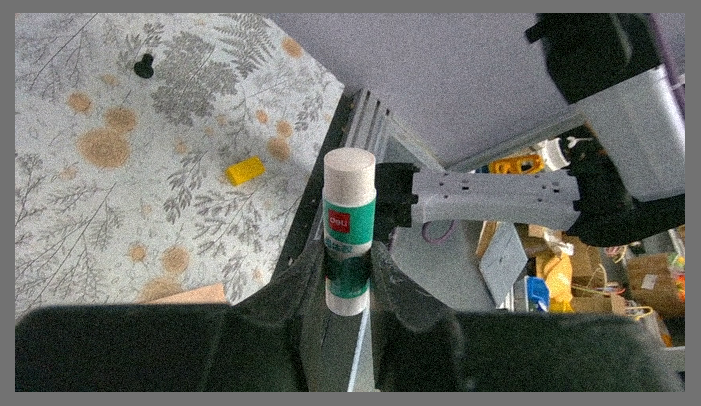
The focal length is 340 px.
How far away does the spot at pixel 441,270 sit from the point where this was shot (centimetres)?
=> About 68.6 cm
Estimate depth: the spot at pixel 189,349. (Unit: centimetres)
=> About 3.1 cm
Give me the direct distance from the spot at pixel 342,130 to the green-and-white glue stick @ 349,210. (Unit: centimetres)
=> About 55.0 cm
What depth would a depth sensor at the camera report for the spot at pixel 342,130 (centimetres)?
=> About 64.8 cm
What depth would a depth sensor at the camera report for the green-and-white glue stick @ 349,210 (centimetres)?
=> About 11.8 cm
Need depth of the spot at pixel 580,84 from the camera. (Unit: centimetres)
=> About 23.9 cm
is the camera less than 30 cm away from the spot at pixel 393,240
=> No
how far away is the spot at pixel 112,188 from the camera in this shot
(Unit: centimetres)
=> About 35.6 cm
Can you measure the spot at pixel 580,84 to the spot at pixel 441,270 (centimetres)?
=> About 49.7 cm
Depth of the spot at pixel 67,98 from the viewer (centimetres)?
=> About 35.6 cm
